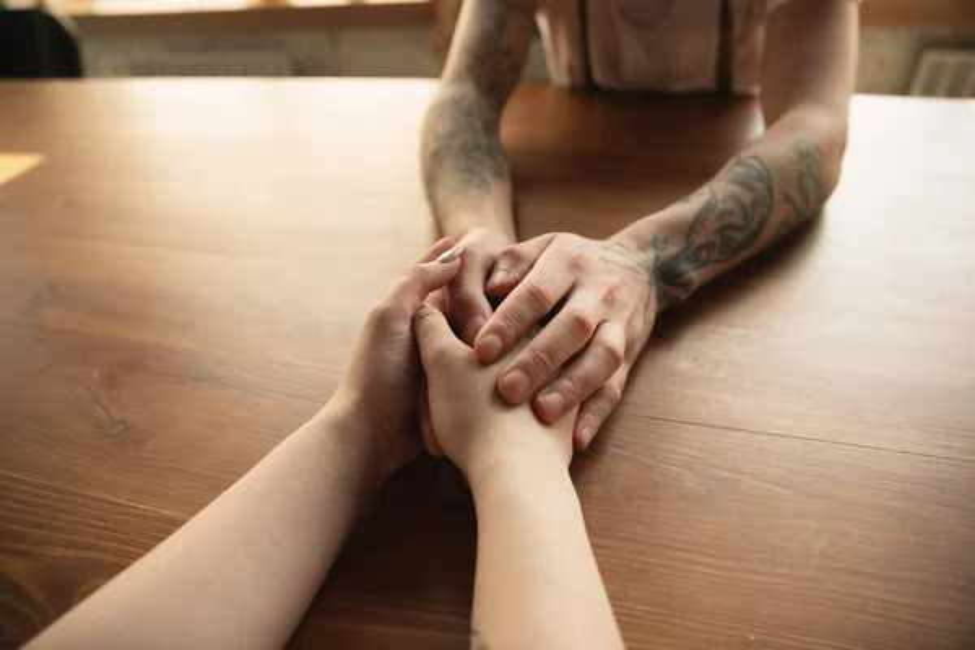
Estimate depth: the radiator seen at (189, 64). No need to be exact. Spell it out.
Answer:
two hundred eighty-six centimetres
